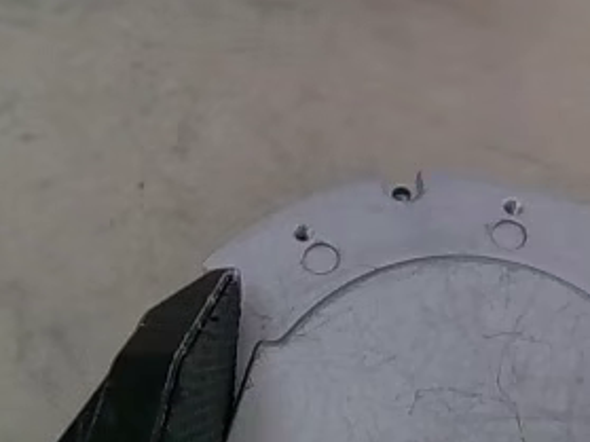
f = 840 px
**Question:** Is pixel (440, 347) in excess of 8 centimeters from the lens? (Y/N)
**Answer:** Y

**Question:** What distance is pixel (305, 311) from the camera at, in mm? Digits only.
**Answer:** 107

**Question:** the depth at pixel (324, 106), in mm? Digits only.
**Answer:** 155

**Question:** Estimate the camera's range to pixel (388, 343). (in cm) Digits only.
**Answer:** 10.3

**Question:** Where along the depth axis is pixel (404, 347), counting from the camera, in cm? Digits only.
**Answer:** 10.2

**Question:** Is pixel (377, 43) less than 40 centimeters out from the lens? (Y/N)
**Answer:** Y

